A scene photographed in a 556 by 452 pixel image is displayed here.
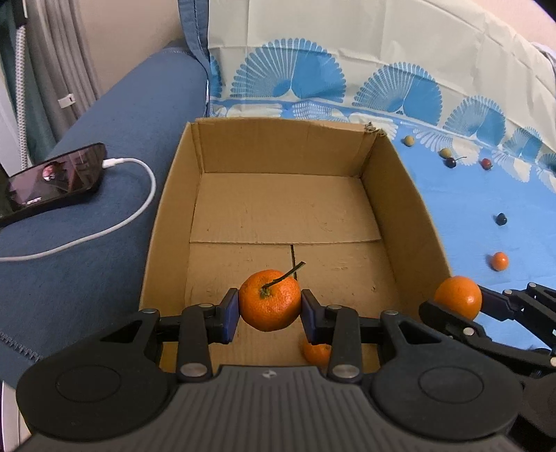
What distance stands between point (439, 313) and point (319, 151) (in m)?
0.296

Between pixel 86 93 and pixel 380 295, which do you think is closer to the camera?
pixel 380 295

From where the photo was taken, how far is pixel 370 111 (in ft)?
1.880

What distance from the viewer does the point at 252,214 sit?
36.1 cm

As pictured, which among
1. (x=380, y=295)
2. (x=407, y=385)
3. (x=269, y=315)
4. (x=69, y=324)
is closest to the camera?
(x=407, y=385)

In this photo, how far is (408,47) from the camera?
44.1cm

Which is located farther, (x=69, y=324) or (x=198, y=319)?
(x=69, y=324)

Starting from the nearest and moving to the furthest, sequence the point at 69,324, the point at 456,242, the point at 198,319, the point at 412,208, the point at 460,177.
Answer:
1. the point at 198,319
2. the point at 69,324
3. the point at 412,208
4. the point at 456,242
5. the point at 460,177

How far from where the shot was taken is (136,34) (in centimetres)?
55.0

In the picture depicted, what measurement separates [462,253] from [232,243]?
39.5 cm

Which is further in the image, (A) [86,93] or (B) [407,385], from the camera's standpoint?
(A) [86,93]

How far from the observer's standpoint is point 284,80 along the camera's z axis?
0.527 meters

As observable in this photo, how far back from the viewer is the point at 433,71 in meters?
0.473

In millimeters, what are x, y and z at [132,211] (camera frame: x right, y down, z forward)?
(-136, -20, 227)

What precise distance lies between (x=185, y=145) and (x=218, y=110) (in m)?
0.316

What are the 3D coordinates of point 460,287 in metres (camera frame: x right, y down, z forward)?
(0.126, 0.036, 0.136)

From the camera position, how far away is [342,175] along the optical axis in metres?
0.415

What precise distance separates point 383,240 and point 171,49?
2.046 ft

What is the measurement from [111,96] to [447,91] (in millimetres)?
782

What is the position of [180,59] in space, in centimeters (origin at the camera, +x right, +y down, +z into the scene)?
(-19.7, -37.6, 44.5)

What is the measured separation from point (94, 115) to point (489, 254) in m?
0.726

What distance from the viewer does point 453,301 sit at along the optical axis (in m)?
0.135

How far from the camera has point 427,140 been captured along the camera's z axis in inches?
21.46
